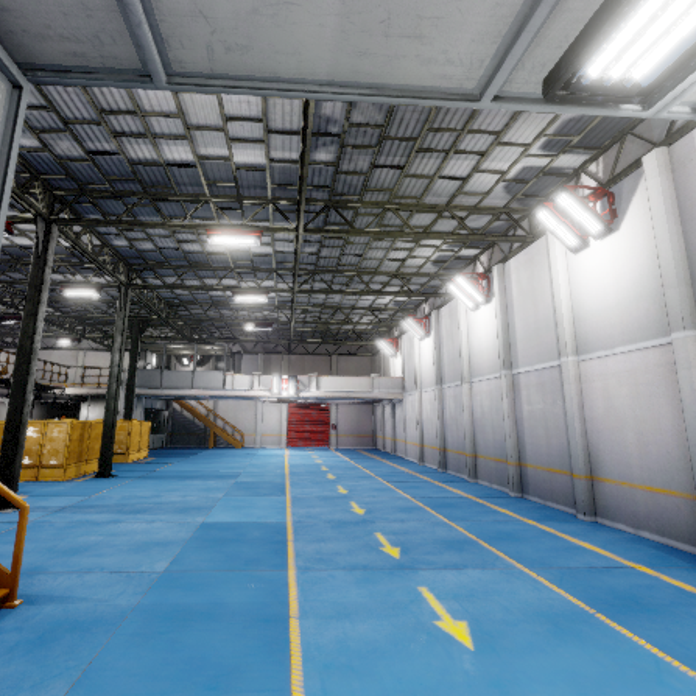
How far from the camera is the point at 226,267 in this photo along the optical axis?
2234 cm

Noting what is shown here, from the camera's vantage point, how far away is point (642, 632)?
649 cm

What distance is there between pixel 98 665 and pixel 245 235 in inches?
451

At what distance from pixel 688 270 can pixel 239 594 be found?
998 centimetres

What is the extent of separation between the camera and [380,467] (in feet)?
88.1

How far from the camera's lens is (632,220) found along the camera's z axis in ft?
37.9

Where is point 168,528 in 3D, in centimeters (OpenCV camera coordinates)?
(-403, 394, 1143)

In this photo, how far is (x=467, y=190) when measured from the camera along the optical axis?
48.9 ft

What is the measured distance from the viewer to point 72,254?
2038cm

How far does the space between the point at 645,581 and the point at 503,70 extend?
28.5 ft

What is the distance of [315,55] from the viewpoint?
97.2 inches

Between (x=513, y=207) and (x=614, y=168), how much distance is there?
4181 mm

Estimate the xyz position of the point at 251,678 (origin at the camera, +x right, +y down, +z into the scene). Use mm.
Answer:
(-942, 3094, 5093)

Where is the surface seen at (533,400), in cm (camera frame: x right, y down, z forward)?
(581, 155, 1642)

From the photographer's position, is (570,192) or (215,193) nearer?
(570,192)

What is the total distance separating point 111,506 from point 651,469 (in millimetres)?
13361

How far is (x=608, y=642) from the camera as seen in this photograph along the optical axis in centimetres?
619

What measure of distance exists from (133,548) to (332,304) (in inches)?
856

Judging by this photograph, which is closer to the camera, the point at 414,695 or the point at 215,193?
the point at 414,695

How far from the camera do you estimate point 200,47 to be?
7.83 feet

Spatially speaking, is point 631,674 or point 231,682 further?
point 631,674

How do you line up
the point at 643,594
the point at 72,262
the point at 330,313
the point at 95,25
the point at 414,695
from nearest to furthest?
the point at 95,25 → the point at 414,695 → the point at 643,594 → the point at 72,262 → the point at 330,313

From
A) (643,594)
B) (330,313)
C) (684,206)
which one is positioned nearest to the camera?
(643,594)
